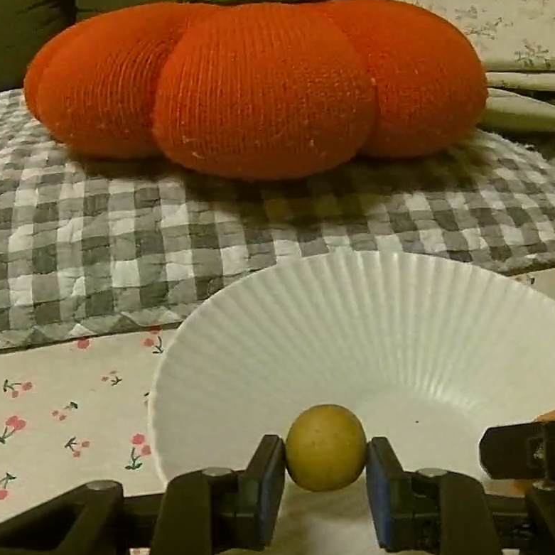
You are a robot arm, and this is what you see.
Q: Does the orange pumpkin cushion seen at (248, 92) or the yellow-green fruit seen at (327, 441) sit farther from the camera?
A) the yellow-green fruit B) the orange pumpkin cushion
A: B
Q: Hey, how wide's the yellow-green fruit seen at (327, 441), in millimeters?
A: 21mm
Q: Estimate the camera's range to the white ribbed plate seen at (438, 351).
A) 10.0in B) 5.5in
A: A
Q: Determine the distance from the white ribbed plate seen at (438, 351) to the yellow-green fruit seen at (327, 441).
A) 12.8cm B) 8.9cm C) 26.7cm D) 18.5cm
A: A
